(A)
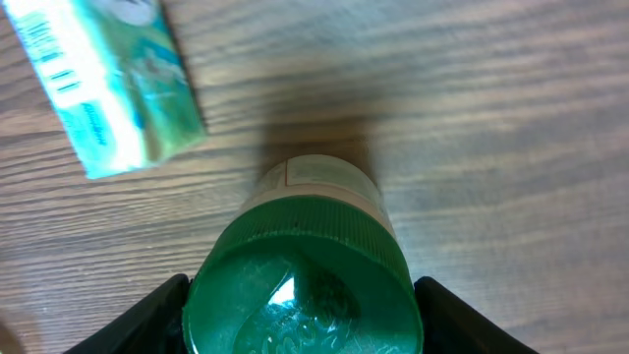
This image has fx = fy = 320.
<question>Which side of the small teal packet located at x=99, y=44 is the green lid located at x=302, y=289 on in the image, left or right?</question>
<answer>right</answer>
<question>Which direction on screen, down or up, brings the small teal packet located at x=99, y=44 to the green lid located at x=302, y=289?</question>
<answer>down</answer>
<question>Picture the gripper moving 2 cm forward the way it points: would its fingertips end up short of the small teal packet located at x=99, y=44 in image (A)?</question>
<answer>yes</answer>
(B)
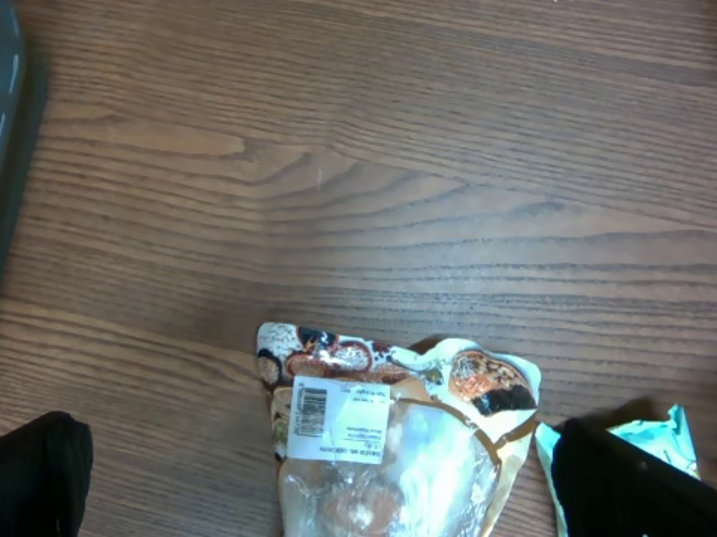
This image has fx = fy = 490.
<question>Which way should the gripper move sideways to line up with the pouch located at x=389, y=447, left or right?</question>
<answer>right</answer>
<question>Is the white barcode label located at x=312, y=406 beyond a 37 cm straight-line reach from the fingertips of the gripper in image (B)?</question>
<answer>no</answer>
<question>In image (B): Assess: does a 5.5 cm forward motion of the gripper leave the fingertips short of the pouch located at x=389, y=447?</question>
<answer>yes</answer>
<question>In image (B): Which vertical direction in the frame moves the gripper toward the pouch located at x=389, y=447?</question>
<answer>down</answer>
